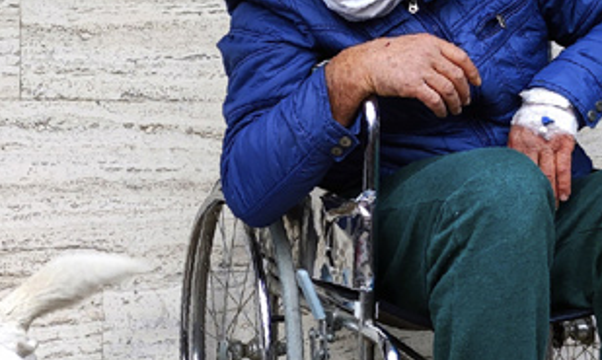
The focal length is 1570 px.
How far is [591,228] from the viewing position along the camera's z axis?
2.46 metres

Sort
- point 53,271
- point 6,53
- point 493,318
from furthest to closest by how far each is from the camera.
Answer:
point 6,53, point 53,271, point 493,318

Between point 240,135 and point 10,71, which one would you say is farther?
point 10,71

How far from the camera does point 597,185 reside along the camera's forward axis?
2.52 metres

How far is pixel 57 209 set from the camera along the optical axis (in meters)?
3.42

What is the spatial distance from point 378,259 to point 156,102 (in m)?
1.00

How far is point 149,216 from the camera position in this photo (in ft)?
11.3

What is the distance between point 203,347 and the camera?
322 centimetres

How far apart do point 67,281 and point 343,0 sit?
67 cm

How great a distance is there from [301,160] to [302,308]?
2.95 ft

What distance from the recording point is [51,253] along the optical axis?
342 cm

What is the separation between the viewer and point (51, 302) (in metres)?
2.72

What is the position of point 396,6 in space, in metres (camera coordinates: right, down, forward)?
(0.17, -0.30, 2.73)

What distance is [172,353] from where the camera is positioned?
3.50 metres

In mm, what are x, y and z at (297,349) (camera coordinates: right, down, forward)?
(-7, 285, 2639)

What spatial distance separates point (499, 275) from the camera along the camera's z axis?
7.46 ft

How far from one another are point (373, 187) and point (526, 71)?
18.4 inches

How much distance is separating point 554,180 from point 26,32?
1.34 metres

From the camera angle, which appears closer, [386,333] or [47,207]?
[386,333]

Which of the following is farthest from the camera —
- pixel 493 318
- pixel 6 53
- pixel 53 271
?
pixel 6 53

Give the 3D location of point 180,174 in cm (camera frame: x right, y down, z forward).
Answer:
(-26, -1, 345)

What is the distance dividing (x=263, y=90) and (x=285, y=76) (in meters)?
0.04
